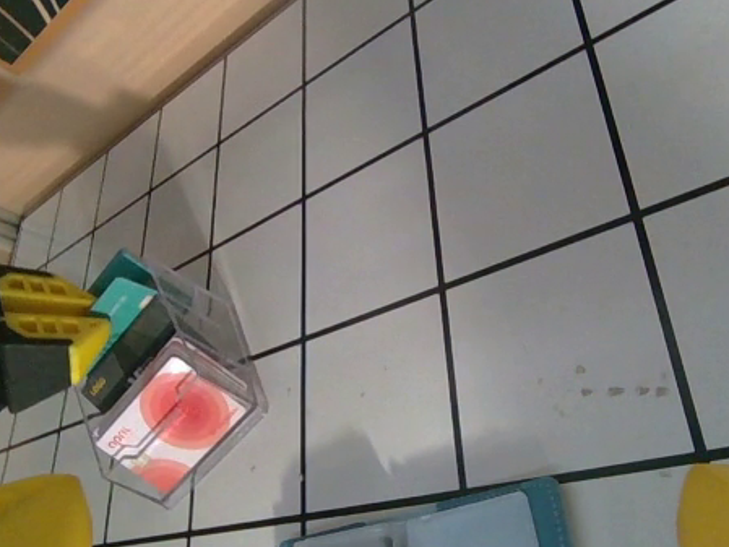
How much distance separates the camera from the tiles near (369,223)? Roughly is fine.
38 centimetres

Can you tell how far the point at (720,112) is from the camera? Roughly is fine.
26 centimetres

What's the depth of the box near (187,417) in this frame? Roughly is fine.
38 centimetres

